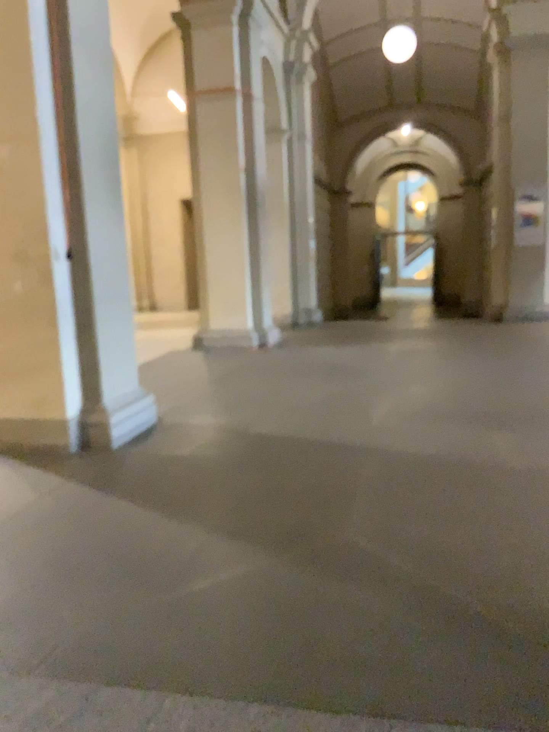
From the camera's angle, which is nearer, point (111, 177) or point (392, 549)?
point (392, 549)

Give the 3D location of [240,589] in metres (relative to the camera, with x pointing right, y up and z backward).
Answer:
(-0.12, -0.81, -2.19)

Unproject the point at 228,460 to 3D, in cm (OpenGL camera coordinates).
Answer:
(-26, -59, -359)

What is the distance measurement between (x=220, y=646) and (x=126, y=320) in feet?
8.92

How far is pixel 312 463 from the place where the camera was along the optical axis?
3479mm

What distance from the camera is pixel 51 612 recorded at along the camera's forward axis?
2096 millimetres

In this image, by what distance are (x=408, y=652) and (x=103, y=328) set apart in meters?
2.89

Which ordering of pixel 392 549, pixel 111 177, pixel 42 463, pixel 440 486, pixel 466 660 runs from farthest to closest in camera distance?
pixel 111 177
pixel 42 463
pixel 440 486
pixel 392 549
pixel 466 660

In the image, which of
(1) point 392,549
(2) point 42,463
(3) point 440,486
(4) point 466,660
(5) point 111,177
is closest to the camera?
(4) point 466,660

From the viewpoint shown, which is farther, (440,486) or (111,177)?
(111,177)

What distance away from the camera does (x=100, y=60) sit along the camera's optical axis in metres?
3.91

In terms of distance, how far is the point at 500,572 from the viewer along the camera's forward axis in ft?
7.34

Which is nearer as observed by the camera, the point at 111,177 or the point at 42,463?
the point at 42,463

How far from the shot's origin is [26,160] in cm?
372

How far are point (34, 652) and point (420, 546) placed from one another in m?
1.43

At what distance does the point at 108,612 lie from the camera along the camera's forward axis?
2.08m

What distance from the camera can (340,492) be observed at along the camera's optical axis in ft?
10.0

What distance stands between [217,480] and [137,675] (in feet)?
5.06

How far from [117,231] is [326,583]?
282cm

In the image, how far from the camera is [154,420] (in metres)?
4.48

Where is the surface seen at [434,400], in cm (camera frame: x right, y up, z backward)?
(123, -32, -475)

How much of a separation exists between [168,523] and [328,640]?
1.11 m

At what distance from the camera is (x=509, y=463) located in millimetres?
3363
